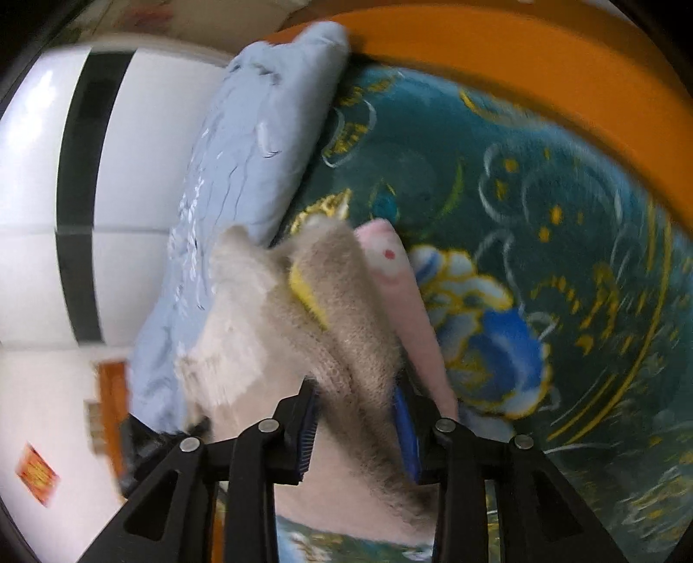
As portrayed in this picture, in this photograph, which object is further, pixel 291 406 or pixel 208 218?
pixel 208 218

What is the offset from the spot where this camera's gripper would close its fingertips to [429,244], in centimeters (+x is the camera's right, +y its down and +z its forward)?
(6.6, -8.6, 8.7)

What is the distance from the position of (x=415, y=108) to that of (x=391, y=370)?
0.825 ft

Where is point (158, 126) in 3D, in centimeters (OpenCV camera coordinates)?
(-101.5, -93.4, 89.1)

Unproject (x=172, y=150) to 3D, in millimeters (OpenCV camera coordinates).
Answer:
(-974, -836, 1033)

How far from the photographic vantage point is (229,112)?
0.46 meters

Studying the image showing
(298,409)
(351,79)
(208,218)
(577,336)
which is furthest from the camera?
(208,218)

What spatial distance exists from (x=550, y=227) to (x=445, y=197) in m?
0.09

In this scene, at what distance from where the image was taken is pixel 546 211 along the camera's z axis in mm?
143

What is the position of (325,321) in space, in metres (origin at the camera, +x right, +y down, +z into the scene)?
(-0.011, 0.008, 0.119)

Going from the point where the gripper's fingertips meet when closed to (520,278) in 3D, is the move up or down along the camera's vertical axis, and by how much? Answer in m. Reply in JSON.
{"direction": "up", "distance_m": 0.055}

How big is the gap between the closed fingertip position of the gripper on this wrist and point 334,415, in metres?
0.02

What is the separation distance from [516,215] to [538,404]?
0.14 meters

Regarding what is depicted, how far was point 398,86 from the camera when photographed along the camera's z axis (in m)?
0.22

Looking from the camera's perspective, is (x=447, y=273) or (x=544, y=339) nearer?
(x=544, y=339)

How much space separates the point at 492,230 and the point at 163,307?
1.34 metres

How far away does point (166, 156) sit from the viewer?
1040mm

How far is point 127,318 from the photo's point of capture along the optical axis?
4.948ft

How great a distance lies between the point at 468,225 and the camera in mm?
189

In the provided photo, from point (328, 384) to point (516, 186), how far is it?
0.612ft

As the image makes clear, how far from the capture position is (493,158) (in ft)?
0.55

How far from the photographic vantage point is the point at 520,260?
0.16 m

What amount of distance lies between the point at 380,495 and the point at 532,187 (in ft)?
0.73

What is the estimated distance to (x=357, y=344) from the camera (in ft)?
0.37

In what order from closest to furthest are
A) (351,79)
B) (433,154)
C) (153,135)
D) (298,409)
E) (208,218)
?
(298,409) → (433,154) → (351,79) → (208,218) → (153,135)

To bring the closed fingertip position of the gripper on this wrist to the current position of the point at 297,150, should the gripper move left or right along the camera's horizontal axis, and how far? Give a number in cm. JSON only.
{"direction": "left", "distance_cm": 6.8}

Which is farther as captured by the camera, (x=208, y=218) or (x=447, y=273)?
(x=208, y=218)
